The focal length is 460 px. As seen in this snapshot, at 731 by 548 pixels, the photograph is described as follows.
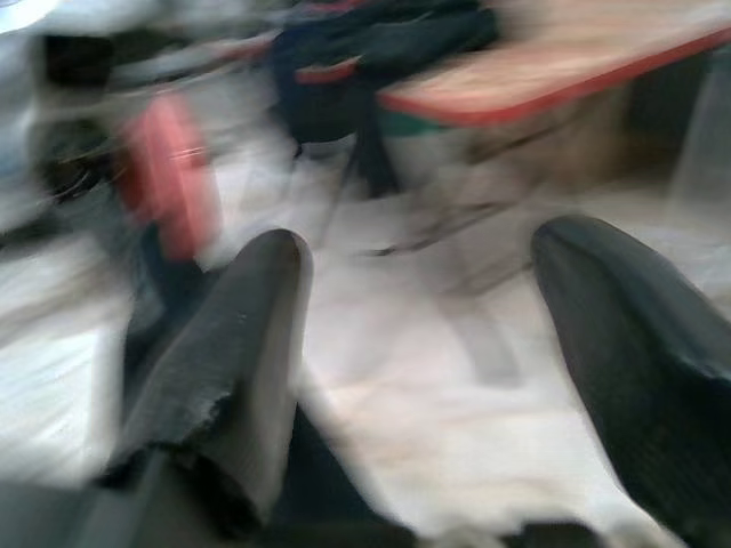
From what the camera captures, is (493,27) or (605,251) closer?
(605,251)

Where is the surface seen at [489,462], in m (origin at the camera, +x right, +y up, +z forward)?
(0.224, -0.354, 0.831)

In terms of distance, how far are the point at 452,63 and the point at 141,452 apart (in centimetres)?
92.1

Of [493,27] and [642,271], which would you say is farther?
[493,27]

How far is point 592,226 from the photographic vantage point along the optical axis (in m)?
0.090

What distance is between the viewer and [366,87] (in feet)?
2.801

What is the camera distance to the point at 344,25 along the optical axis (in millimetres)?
865

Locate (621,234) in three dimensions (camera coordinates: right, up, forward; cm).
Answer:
(4.8, 0.6, 8.6)

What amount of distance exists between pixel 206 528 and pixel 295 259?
4.7 centimetres

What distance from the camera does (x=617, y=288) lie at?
70 millimetres

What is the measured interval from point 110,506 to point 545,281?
8.4 cm

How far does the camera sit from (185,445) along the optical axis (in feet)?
0.196

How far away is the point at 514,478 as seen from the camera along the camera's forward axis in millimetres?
806

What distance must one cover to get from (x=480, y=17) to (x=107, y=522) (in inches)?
39.22

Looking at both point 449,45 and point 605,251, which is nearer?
point 605,251

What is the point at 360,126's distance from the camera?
87.4 cm

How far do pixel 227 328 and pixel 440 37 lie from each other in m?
0.920

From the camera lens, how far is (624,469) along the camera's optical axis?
7.9 cm

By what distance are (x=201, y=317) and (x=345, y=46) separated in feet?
2.925

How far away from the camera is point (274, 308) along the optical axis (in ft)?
0.235

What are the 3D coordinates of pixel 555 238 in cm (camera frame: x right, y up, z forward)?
(3.7, 0.6, 9.0)
